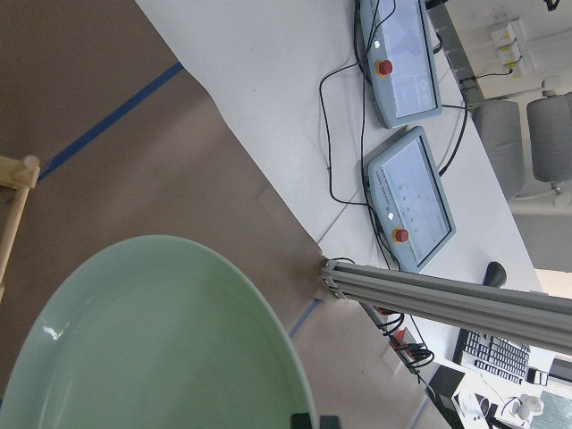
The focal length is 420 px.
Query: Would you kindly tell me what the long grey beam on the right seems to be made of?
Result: It seems to be made of metal, probably aluminium.
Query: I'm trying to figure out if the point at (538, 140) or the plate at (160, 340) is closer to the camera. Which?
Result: the plate at (160, 340)
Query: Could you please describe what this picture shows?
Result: A pale green, rounded dish-like object is close to the camera above a brown surface, with a white table holding two tablet-like control devices, a keyboard and cables, and grey chairs beyond it.
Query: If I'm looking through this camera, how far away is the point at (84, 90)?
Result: 455 mm
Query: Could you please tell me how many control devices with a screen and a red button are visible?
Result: Two devices.
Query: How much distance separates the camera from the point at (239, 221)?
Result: 583 mm
